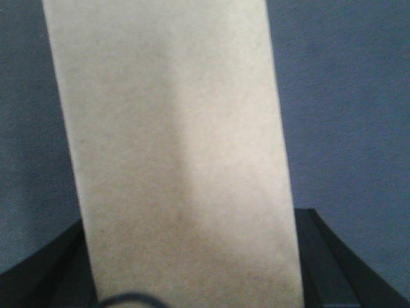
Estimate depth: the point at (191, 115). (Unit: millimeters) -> 80
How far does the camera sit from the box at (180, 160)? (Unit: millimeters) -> 80
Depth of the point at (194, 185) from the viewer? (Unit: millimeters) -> 80
